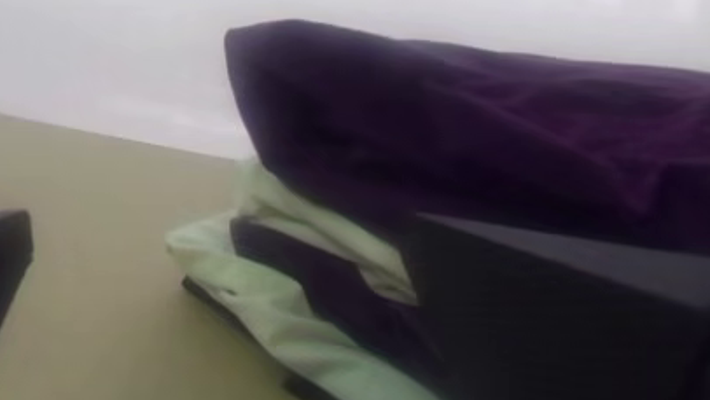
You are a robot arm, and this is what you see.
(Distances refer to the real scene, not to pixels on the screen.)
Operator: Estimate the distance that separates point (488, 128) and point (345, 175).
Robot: About 2.8 inches.
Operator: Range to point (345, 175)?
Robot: About 10.6 inches.
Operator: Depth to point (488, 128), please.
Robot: About 9.0 inches.
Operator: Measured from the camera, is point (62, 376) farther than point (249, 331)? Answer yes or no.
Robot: No.
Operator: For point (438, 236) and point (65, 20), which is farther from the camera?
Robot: Point (65, 20).
